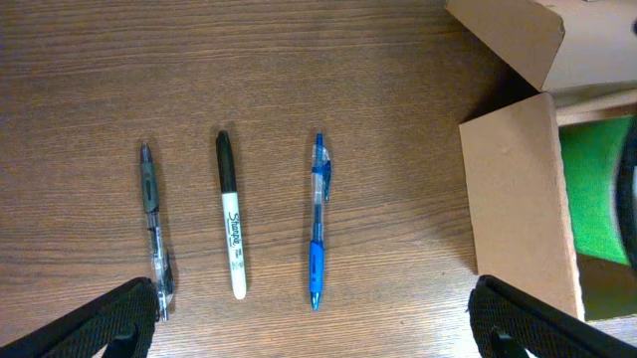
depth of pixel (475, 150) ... 0.258 metres
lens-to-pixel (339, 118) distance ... 0.274 metres
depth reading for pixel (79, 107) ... 0.264 metres
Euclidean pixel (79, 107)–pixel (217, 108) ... 0.113 metres
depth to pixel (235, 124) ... 0.270 metres
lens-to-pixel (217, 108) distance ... 0.269 metres
